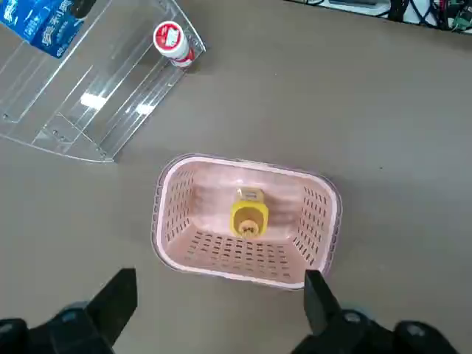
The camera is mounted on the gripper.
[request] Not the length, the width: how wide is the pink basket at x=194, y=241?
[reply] 200 mm
